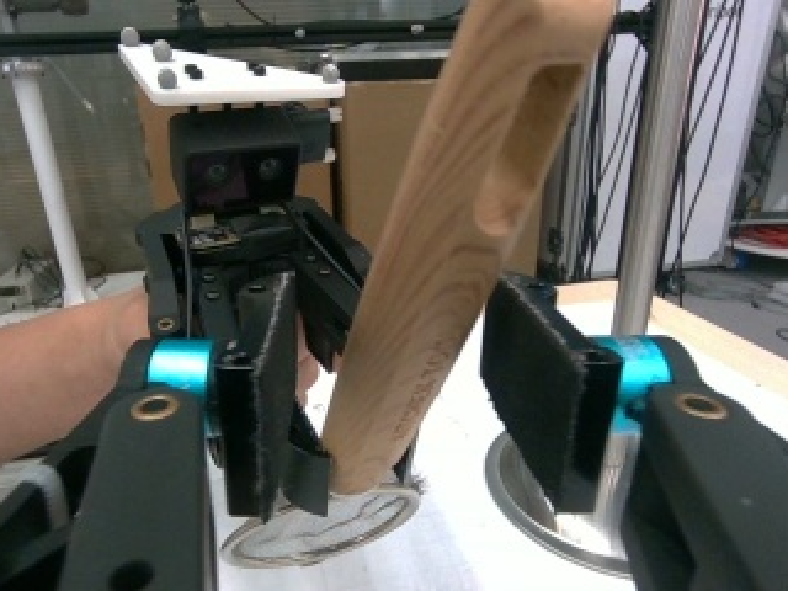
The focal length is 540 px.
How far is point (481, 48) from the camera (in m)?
0.06
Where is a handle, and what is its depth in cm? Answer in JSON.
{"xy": [528, 43], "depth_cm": 5.5}
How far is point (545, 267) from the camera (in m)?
2.27
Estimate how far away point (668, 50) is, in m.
0.25
